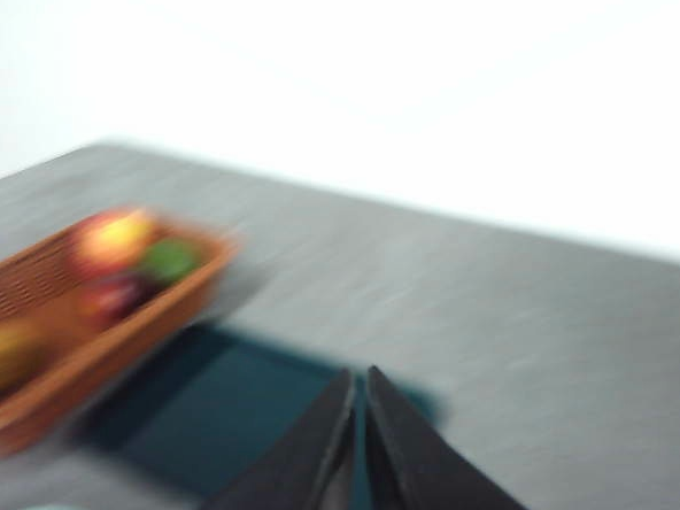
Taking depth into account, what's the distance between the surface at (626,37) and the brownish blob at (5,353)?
68.5cm.
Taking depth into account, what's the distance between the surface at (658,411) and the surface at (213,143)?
74.2cm.
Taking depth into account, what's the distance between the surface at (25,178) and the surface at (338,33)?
54.5cm.
